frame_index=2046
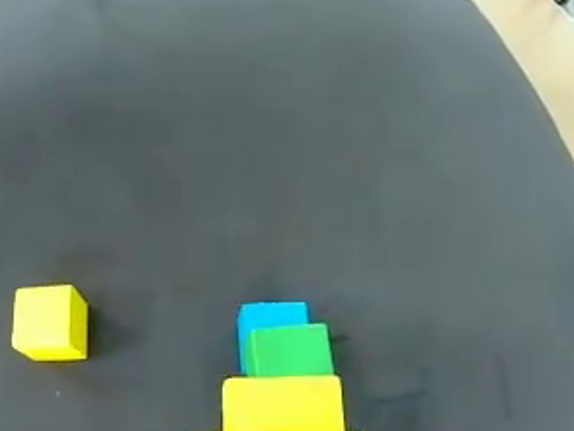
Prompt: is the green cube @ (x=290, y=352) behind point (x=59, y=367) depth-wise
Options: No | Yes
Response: No

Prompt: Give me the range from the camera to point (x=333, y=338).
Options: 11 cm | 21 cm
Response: 21 cm

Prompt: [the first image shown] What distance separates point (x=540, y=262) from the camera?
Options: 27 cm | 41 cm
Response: 27 cm

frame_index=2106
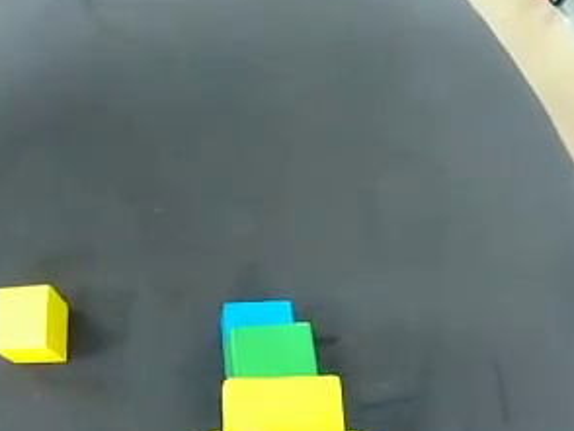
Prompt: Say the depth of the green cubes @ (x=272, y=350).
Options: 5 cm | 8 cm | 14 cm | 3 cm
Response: 14 cm

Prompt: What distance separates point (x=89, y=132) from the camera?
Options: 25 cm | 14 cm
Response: 25 cm

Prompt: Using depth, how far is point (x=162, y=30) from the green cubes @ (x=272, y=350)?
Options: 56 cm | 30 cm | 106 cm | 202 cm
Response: 30 cm

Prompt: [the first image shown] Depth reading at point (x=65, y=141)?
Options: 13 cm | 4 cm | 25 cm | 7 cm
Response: 25 cm

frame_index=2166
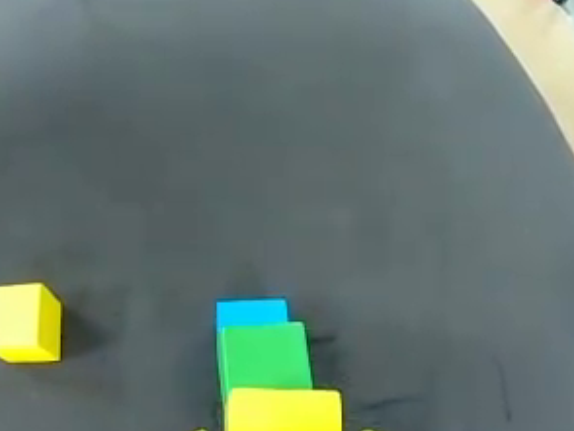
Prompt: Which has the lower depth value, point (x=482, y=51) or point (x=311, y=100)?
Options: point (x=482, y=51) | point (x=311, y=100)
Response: point (x=311, y=100)

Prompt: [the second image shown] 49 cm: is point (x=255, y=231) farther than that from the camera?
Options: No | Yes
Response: No

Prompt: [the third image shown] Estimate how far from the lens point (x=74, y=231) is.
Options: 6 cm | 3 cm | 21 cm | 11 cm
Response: 21 cm

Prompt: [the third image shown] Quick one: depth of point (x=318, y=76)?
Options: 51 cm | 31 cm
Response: 31 cm

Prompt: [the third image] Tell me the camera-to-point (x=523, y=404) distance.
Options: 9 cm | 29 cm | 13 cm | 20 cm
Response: 20 cm

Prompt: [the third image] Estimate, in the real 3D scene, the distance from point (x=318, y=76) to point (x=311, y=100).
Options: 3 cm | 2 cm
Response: 3 cm

